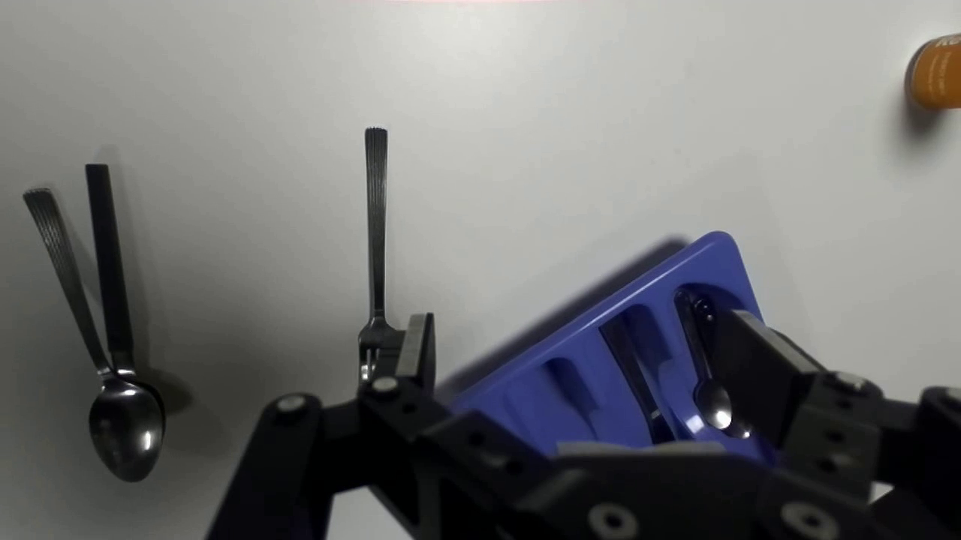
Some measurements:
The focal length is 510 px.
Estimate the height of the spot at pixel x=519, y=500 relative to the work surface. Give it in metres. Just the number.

0.284

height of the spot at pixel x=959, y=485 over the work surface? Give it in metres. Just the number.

0.285

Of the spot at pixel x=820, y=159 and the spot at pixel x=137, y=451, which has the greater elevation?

spot at pixel x=137, y=451

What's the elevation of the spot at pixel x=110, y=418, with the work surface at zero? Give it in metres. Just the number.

0.019

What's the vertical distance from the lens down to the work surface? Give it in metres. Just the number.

0.343

